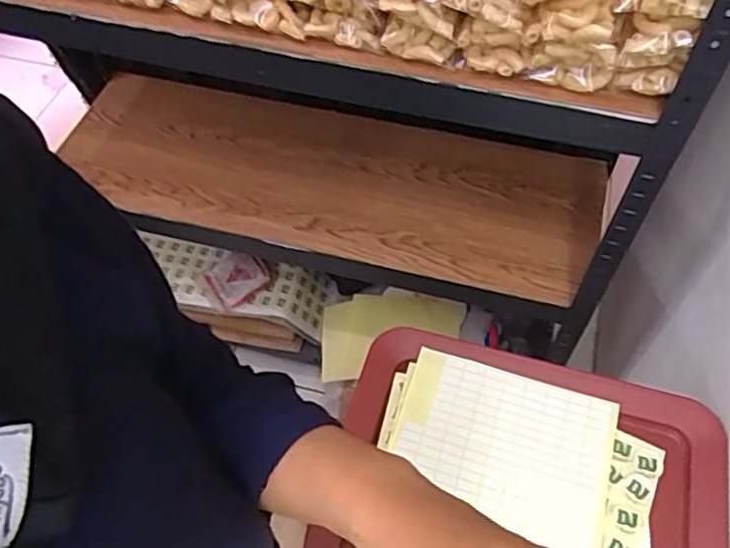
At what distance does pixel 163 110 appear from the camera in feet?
3.916

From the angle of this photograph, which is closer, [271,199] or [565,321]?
[565,321]

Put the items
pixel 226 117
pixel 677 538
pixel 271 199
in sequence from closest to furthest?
pixel 677 538
pixel 271 199
pixel 226 117

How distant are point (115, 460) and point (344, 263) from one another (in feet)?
2.627

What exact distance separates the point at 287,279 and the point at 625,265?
654mm

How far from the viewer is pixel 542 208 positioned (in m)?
1.054

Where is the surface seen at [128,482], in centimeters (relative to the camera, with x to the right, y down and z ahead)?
(-8.4, 7.5, 23.8)

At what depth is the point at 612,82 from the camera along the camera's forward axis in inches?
25.15

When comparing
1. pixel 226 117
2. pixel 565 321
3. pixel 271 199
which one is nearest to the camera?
pixel 565 321

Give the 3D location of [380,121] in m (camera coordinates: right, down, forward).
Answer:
(0.030, -0.279, 1.187)

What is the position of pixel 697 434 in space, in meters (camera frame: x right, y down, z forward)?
(0.337, 0.163, 0.643)

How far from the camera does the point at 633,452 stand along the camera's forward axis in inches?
25.48

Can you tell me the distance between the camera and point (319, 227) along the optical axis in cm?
104.0

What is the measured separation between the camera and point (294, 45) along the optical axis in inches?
27.65

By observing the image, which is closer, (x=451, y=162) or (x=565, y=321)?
(x=565, y=321)

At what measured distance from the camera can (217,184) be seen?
1095 mm

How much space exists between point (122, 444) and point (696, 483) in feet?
1.908

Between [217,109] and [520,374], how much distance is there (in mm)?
797

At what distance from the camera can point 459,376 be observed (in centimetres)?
68.8

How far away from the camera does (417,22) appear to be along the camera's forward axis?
0.639 metres

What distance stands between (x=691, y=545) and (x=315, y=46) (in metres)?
0.622

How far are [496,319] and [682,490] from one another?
0.676m

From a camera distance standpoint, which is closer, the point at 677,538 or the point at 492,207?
the point at 677,538
